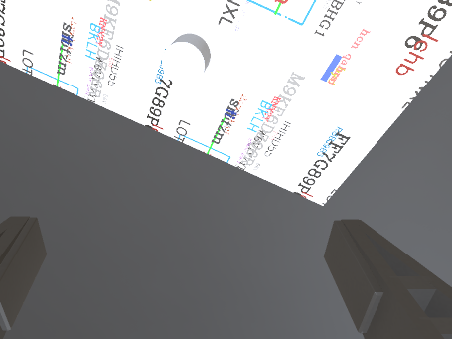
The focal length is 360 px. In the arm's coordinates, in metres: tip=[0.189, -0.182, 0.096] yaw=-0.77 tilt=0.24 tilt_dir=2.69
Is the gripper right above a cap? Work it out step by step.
Cap: pixel (186, 59)
Where the gripper would land: (234, 92)
Error right in the picture ~ -0.022 m
Error up in the picture ~ 0.020 m
Picture right, in the arm's axes = (cos(yaw), sin(yaw)) = (cos(-0.77), sin(-0.77)) = (0.718, -0.696)
Picture up, in the arm's axes = (-sin(yaw), cos(yaw)) = (0.696, 0.718)
Move = error right * picture right + error up * picture up = -0.022 * (0.718, -0.696) + 0.020 * (0.696, 0.718) = (-0.002, 0.030) m
New position = tip + move = (0.189, -0.182) + (-0.002, 0.030) = (0.187, -0.152) m
Distance to move = sqrt((-0.002)**2 + 0.030**2) = 0.030 m
Lined up (within 0.02 m)? 0.030 >= 0.02, so no
